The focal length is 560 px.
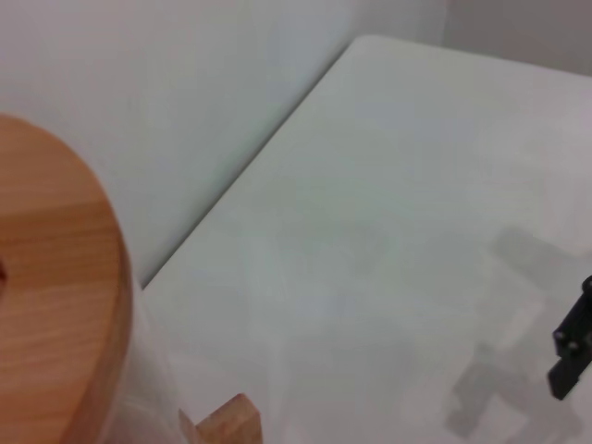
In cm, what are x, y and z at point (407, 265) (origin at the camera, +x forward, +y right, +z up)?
(51.0, 10.6, -3.7)

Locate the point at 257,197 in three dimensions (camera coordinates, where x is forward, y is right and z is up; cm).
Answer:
(57.7, -3.3, 2.8)

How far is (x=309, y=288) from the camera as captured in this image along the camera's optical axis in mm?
498

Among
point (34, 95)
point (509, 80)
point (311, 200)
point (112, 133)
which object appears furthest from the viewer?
point (509, 80)

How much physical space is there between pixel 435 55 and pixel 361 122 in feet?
0.567

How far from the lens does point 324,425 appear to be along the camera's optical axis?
413 millimetres

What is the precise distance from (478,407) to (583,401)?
7.7 centimetres

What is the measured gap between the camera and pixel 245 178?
597mm

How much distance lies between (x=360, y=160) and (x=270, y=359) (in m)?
0.260

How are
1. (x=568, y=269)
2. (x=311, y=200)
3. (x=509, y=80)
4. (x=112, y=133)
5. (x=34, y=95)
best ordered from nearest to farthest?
1. (x=34, y=95)
2. (x=112, y=133)
3. (x=568, y=269)
4. (x=311, y=200)
5. (x=509, y=80)

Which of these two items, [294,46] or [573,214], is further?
[294,46]

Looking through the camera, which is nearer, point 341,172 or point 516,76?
point 341,172

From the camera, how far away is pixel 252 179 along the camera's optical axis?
1.954 ft

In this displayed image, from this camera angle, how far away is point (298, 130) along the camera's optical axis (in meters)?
0.650

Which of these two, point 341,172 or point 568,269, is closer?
point 568,269

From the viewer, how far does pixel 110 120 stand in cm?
41.8

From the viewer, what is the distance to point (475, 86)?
695 millimetres

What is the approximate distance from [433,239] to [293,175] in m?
0.161

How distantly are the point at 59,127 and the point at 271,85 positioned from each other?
28.0 centimetres

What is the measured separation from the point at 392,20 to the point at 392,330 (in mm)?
577

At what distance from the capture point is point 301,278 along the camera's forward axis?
1.655 ft

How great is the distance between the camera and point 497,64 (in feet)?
2.385

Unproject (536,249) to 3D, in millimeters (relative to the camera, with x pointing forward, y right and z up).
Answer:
(516, 223, -22)
